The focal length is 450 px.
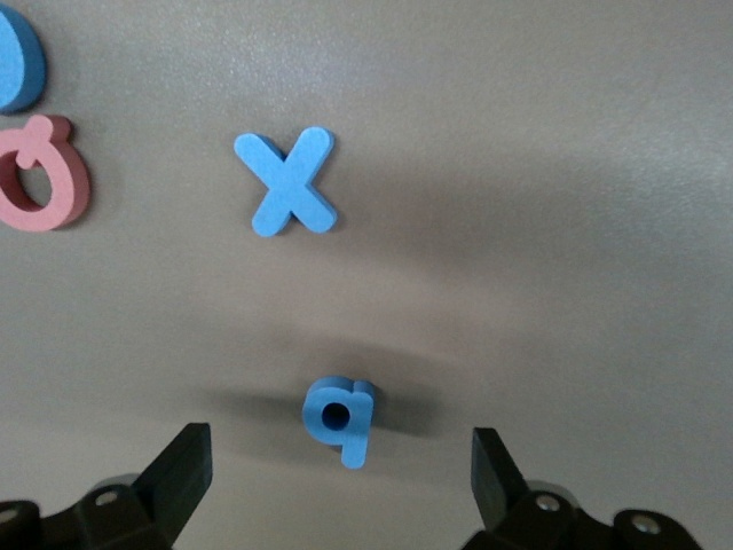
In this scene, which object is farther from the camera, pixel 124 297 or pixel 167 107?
pixel 124 297

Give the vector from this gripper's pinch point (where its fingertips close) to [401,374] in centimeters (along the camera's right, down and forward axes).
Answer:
(2.2, -2.8, -0.3)

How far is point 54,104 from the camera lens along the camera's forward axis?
5.45 inches

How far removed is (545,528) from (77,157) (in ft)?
0.551

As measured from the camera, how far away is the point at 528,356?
15.6 cm

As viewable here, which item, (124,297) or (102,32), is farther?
(124,297)

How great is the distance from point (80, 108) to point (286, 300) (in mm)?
89

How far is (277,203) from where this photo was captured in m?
0.137

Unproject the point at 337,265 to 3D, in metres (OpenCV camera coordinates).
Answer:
(-0.011, -0.005, 0.150)

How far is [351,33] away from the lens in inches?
5.02

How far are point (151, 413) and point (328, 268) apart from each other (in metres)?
0.093

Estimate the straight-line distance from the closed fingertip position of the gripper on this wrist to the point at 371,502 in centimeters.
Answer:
3.5

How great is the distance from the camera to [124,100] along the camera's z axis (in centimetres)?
13.7

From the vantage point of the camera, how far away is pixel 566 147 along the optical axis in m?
0.134

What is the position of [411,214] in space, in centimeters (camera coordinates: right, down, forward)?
(1.3, -2.1, 14.3)

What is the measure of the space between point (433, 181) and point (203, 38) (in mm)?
81

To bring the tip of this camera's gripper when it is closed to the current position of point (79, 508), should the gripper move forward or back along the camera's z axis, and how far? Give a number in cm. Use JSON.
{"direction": "back", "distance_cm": 6.3}

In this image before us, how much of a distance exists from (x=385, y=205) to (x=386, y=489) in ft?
0.374

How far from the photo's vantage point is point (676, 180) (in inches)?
5.31

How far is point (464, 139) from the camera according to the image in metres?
0.135

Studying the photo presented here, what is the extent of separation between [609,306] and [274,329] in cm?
11.6

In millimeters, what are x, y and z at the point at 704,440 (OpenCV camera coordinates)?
(124, 59, 163)

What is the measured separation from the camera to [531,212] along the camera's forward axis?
141mm

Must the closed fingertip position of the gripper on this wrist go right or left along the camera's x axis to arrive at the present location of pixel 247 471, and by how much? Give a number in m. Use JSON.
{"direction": "left", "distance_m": 0.039}
